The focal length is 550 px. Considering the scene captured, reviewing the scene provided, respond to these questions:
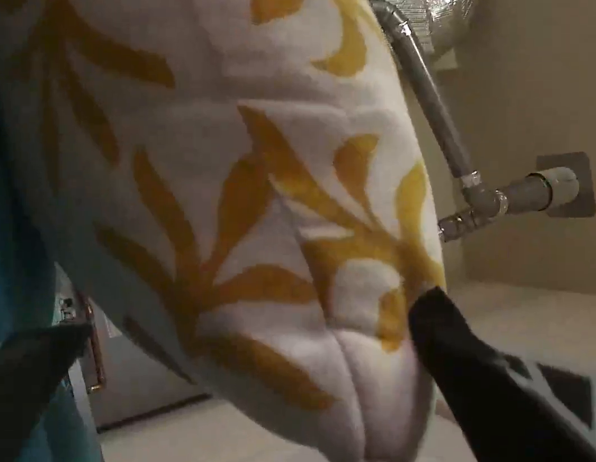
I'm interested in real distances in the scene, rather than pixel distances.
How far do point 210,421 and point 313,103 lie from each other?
6.275 ft

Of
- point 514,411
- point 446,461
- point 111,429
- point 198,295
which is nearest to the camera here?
point 514,411

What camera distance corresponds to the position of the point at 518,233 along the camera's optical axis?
2718 mm

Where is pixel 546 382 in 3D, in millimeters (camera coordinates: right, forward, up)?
(39, 86, -24)

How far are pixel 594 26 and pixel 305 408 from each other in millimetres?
2486

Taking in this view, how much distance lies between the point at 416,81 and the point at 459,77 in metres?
0.793

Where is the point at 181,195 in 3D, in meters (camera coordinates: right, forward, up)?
(-0.023, 0.106, 0.007)

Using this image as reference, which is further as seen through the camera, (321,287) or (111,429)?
(111,429)

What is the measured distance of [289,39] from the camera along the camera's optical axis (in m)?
0.107

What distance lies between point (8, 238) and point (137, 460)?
175.6 cm

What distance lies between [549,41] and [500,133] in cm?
50.3

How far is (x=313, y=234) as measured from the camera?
10.4cm

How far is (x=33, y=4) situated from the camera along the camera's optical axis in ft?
0.354

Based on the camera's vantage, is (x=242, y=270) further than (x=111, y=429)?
No

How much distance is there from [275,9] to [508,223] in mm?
2847

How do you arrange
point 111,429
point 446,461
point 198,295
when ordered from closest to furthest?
point 198,295
point 446,461
point 111,429

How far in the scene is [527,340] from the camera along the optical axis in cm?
207.2

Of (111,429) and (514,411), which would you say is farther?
(111,429)

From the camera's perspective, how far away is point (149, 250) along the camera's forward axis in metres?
0.110

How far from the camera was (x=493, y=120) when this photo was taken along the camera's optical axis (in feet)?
8.787

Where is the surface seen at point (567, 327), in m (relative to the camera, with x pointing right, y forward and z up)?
(1.041, 2.113, -0.374)

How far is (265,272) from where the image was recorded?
104mm

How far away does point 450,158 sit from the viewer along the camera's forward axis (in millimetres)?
2173
